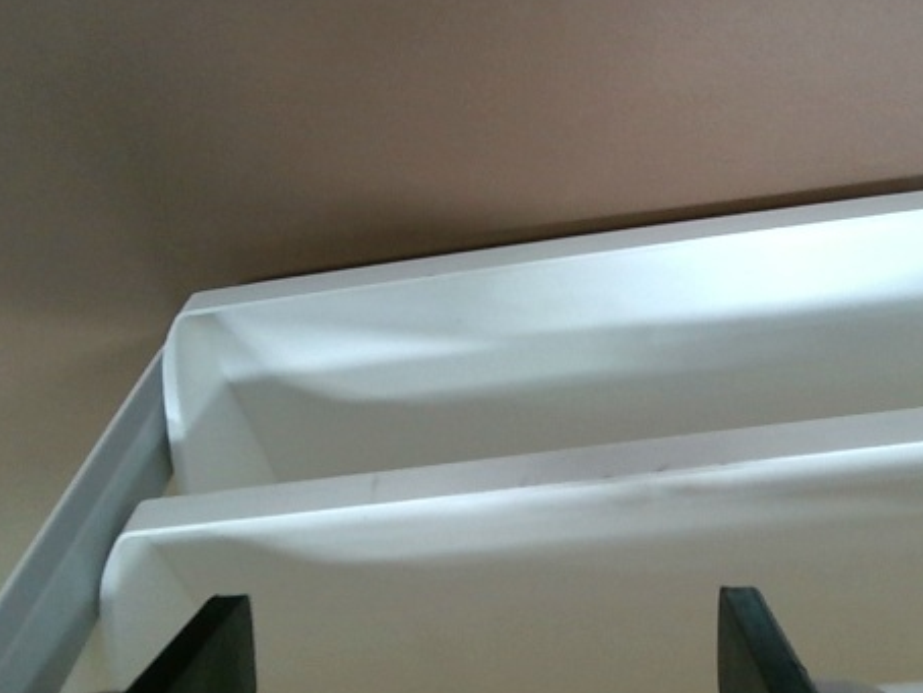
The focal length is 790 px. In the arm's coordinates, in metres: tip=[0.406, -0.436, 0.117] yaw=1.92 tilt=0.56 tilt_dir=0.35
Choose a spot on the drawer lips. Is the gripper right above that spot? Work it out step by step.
Drawer lips: pixel (594, 482)
Going straight down, the gripper lands at: (489, 607)
Gap right in the image ≈ 0.025 m
Gap up in the image ≈ 0.001 m
Image right, in the arm's axes = (cos(yaw), sin(yaw)) = (cos(1.92), sin(1.92)) = (-0.342, 0.940)
Image up, in the arm's axes = (-sin(yaw), cos(yaw)) = (-0.940, -0.342)
Move = gap right × image right + gap up × image up = 0.025 × (-0.342, 0.940) + 0.001 × (-0.940, -0.342) = (-0.009, 0.023) m
Target = tip + move = (0.406, -0.436) + (-0.009, 0.023) = (0.397, -0.413) m
Length of the move = √((-0.009)² + 0.023²) = 0.025 m
Lined up (within 0.02 m)? 0.025 ≥ 0.02, so no
